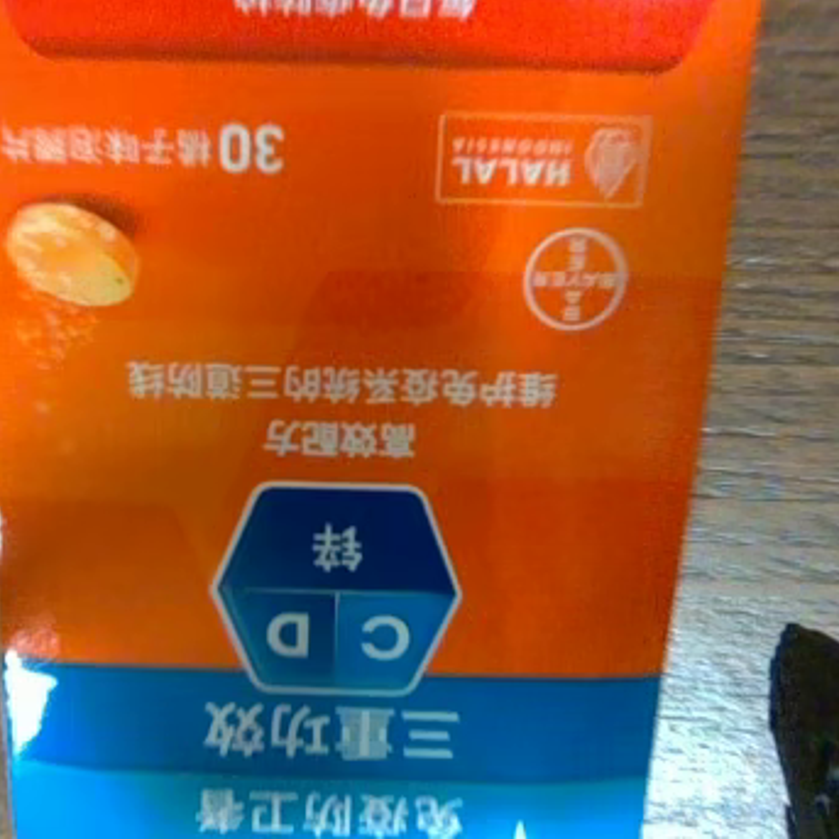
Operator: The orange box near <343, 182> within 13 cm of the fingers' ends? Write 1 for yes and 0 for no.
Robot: 1
